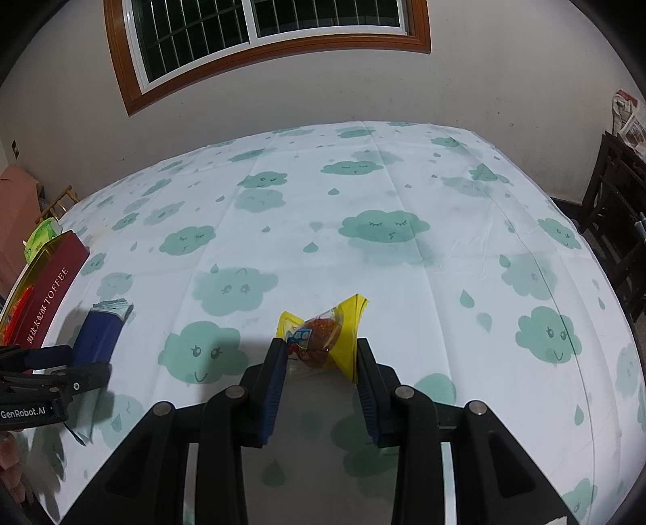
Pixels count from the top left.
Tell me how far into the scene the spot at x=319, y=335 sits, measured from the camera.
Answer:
Around 0.106 meters.
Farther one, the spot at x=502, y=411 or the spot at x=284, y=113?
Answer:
The spot at x=284, y=113 is further.
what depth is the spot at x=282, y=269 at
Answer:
0.177 meters or so.
